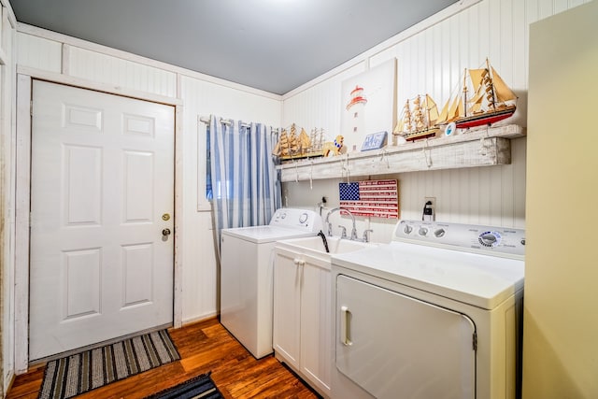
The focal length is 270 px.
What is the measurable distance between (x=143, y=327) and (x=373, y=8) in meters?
3.01

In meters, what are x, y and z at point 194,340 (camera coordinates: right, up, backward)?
(-0.88, -1.20, -2.29)

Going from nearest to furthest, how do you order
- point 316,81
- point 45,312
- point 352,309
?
point 352,309
point 45,312
point 316,81

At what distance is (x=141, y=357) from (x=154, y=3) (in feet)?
8.04

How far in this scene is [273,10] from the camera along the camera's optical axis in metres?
1.70

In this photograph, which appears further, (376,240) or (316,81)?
(316,81)

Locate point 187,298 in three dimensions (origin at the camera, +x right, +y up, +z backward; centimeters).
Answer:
(-106, -94, -255)

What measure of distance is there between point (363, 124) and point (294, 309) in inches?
58.9

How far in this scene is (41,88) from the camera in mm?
1948

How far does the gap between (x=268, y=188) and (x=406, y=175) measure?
58.7 inches

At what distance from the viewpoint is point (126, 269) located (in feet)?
7.48

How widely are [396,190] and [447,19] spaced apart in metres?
1.12

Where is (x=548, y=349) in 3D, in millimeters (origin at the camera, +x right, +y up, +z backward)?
(839, -505, -905)

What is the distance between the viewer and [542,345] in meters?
0.91

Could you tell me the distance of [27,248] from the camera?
1.90 meters

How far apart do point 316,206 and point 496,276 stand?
1.72 meters

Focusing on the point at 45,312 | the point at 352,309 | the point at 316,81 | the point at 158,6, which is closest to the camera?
the point at 352,309

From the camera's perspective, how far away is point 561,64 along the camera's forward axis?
2.92 ft

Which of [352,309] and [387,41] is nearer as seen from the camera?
[352,309]

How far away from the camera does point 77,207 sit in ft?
6.82

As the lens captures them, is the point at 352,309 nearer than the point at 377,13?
Yes

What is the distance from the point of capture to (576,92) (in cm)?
86

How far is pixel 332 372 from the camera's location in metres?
1.43
